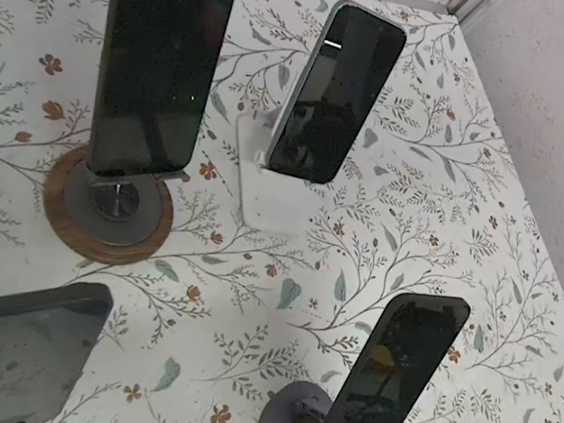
[request] Along its longest axis, how long is the phone at (349,65)? Tell me briefly.
[reply] The estimated length of the phone at (349,65) is 5.6 inches.
[request] What's the range from the camera to the white stand at (282,201)? Tell me briefly.
[reply] In this image, the depth of the white stand at (282,201) is roughly 21.2 inches.
[request] In the actual world, the white stand at (282,201) is how far from the phone at (349,65)? Tell me briefly.
[reply] The estimated distance from the phone at (349,65) to the white stand at (282,201) is 5.6 inches.
[request] camera to the phone at (349,65) distance pls
Tell me briefly.
[reply] The distance from the camera to the phone at (349,65) is 17.8 inches.
